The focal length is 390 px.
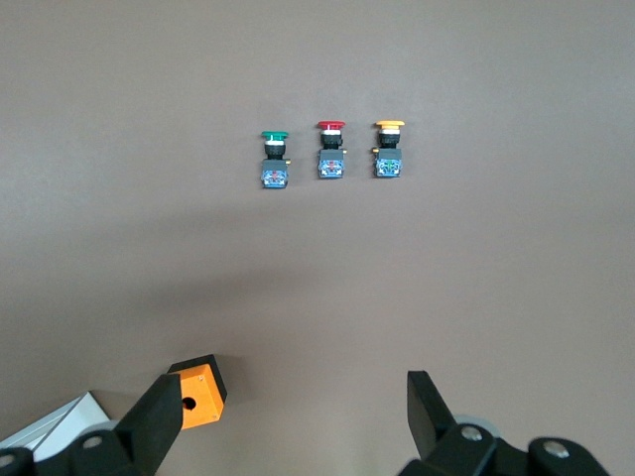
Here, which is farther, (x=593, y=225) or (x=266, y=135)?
(x=593, y=225)

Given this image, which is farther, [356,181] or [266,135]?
[356,181]

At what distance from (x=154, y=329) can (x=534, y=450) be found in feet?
1.971

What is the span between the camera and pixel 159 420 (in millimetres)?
128

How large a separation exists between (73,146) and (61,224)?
117 millimetres

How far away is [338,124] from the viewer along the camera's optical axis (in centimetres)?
52.1

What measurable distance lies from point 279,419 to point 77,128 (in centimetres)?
54.5

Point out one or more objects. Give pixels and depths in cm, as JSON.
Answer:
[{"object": "table", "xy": [298, 416], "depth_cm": 64.1}]

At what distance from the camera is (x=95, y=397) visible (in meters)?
0.619

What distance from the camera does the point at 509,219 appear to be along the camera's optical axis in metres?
0.586

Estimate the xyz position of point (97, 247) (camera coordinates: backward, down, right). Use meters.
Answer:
(-0.572, 0.012, -0.333)

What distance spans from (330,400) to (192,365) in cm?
23.1

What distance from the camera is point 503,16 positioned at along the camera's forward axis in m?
0.527

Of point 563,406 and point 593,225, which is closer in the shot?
point 593,225

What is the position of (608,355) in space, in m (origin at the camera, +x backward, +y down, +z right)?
(-0.640, 0.195, 0.487)

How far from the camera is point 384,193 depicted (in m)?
0.572

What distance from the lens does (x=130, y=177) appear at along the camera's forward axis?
55.3 centimetres

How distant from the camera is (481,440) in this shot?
100 millimetres
